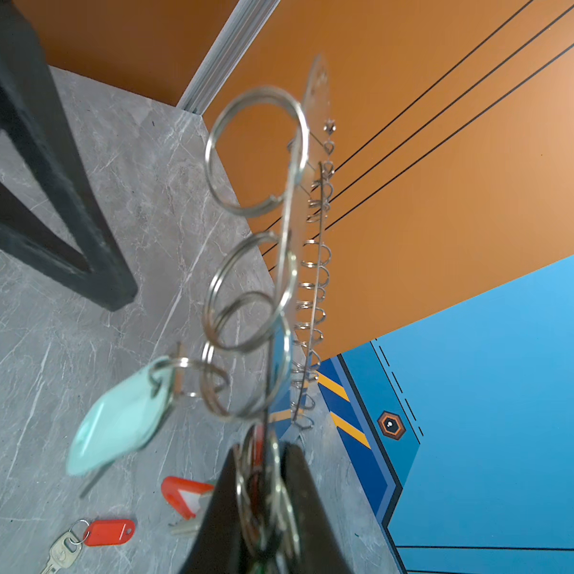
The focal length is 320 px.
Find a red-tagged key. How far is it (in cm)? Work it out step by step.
Pixel: (108, 533)
Edges: (84, 533), (133, 532)
Apparent span = sqrt((133 - 84)^2 + (533 - 532)^2) = 49 px
Actual span: about 4.7 cm
Depth = focal length * actual span / apparent span = 320 * 4.7 / 49 = 30.7 cm
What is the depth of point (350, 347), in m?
0.592
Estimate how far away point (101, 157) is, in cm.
52.3
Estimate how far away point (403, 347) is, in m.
0.533
